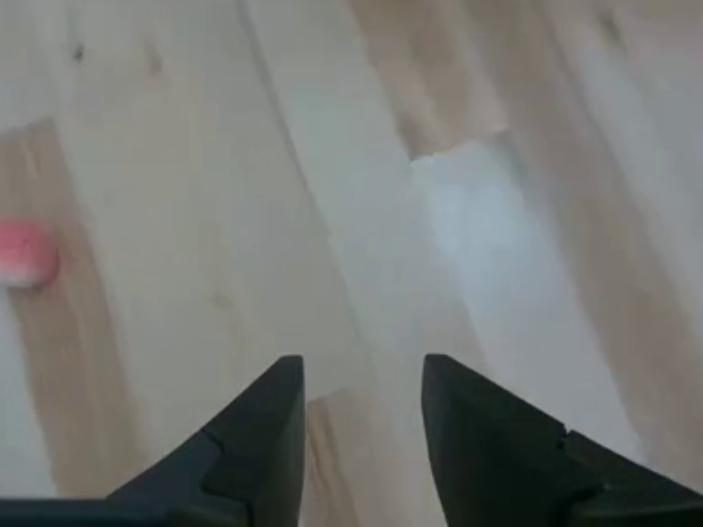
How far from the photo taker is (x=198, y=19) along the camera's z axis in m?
0.262

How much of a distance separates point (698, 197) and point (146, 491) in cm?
25.7

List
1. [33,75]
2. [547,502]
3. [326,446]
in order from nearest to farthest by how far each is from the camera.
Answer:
1. [547,502]
2. [326,446]
3. [33,75]

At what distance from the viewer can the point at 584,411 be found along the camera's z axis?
0.234m

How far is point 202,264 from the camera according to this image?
9.49 inches

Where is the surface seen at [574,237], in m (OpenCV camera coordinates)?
(0.090, -0.011, 0.247)

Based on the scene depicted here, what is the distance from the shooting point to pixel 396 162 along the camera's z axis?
25.1cm

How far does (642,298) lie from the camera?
24.3 centimetres

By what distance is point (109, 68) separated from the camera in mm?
256

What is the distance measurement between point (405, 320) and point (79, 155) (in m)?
0.157

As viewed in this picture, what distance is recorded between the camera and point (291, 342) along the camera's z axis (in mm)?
236

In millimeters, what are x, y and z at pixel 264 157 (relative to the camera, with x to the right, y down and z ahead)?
(-37, -45, 250)

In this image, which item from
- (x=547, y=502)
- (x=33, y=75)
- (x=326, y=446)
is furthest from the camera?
(x=33, y=75)

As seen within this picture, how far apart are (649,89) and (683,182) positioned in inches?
1.66

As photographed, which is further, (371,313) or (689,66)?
(689,66)

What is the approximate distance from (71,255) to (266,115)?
102mm

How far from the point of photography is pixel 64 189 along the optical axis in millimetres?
246

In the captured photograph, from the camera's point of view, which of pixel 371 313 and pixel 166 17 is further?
pixel 166 17

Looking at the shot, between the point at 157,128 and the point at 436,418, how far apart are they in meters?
0.202

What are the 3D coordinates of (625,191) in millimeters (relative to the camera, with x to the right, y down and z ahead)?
(112, -29, 251)

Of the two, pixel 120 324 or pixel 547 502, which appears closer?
pixel 547 502

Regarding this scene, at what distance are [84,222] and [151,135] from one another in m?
0.047

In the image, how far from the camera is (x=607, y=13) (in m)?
0.266
